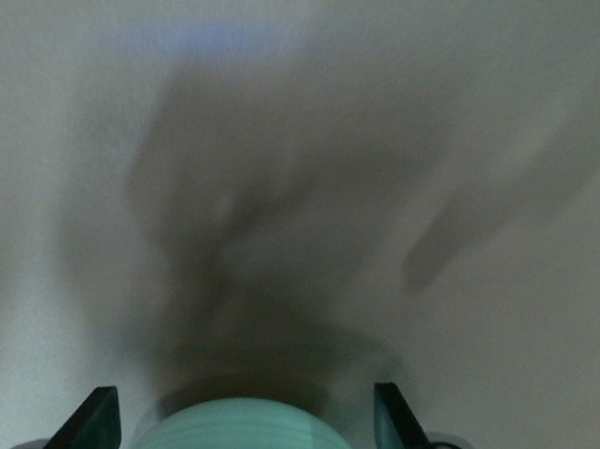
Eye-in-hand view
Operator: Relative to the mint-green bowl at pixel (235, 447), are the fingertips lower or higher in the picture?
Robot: higher
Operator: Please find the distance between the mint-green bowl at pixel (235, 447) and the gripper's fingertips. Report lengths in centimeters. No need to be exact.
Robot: 2 centimeters
